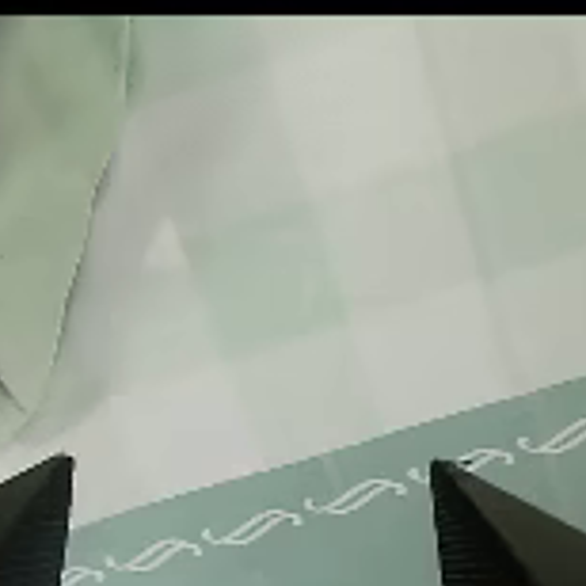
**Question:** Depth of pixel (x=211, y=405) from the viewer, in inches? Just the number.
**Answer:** 10.9

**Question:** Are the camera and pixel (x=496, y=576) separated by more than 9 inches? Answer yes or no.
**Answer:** no

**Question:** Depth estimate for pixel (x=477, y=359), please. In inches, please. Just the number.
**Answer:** 10.7

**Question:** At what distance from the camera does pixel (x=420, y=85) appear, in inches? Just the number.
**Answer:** 9.7

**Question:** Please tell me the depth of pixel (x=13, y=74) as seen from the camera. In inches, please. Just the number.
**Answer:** 9.7

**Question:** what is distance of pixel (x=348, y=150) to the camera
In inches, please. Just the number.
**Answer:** 9.9

